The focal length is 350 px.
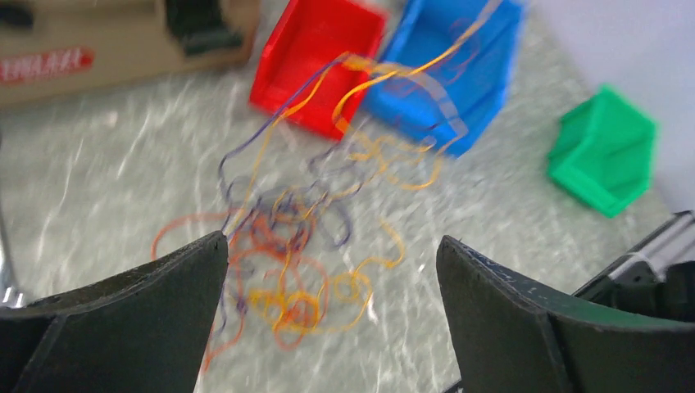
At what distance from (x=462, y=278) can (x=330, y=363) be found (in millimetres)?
306

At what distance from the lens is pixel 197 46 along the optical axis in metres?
0.284

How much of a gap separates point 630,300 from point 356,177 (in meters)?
0.414

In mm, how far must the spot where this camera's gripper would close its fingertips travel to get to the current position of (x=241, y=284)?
260

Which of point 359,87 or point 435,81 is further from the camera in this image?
point 435,81

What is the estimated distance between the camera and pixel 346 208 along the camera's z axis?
1.444 feet

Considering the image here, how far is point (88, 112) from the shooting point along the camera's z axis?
0.383m

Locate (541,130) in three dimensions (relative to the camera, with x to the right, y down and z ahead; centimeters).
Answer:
(33.0, -11.6, 59.6)

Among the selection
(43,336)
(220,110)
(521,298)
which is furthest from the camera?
(220,110)

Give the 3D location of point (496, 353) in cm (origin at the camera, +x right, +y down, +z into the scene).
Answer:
(3.8, 4.0, 9.0)

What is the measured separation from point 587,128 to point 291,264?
470mm

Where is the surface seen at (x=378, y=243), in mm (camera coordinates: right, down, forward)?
(39, 55, 438)

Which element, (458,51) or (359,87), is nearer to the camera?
(359,87)

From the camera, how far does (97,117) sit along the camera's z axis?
15.13 inches

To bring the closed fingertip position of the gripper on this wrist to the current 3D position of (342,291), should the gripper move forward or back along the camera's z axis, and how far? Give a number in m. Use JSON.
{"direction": "forward", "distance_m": 0.256}

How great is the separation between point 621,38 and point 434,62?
0.376 meters

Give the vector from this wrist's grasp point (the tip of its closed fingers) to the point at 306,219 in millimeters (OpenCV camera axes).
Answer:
(-41, 7, 271)

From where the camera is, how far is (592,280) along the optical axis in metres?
0.525

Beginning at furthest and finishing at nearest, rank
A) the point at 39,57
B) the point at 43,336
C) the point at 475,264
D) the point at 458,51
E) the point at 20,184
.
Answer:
the point at 458,51, the point at 20,184, the point at 39,57, the point at 475,264, the point at 43,336

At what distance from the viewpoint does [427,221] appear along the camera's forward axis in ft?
1.541

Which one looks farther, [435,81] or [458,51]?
[458,51]

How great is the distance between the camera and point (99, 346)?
0.072 meters

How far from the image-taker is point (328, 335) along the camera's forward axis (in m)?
0.385

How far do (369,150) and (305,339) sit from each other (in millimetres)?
250

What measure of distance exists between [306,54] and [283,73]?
0.049m

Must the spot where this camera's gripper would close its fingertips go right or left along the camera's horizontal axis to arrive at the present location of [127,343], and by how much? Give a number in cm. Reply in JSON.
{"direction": "left", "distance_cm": 4.4}

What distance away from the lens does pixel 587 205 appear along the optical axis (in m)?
0.572
